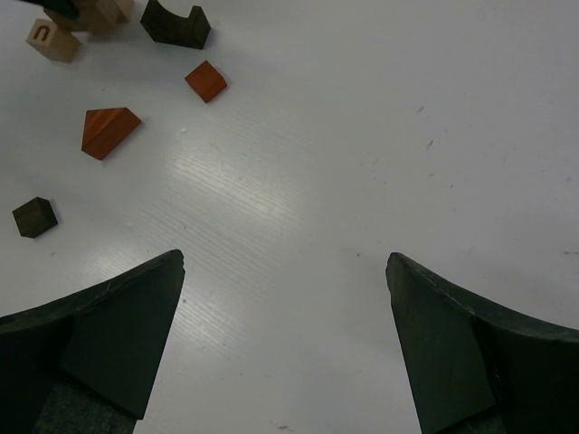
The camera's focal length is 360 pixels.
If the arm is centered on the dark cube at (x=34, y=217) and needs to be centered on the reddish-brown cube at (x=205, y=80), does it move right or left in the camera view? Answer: right
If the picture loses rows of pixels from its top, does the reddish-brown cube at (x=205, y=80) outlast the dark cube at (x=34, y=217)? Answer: no
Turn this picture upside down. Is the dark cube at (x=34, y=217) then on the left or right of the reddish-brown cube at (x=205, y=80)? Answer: right
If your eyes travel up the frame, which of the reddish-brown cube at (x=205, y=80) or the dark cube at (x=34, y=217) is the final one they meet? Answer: the reddish-brown cube
